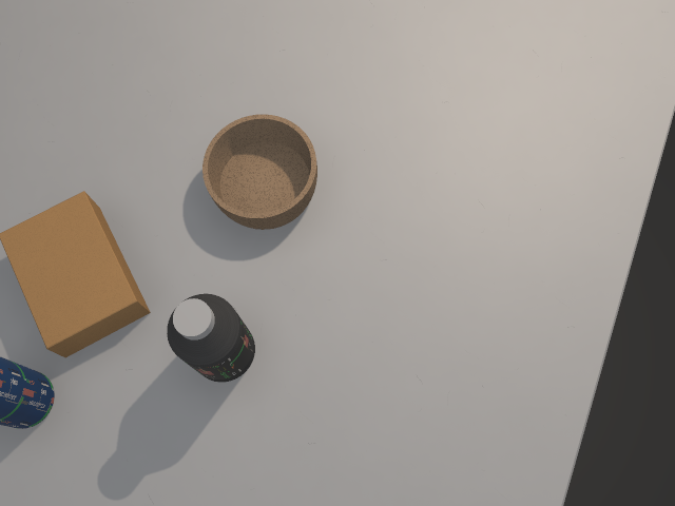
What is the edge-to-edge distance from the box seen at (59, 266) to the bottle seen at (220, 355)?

2 in

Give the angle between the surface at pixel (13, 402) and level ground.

90 deg

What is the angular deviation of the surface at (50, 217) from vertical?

90 deg

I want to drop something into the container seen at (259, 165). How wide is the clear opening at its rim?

4 in

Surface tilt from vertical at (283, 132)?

4 deg

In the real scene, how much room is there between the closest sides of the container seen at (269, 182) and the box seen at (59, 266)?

4 in

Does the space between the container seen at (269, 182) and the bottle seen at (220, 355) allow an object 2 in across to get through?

Yes

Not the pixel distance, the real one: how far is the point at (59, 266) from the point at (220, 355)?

8 in

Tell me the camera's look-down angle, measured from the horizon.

71 deg

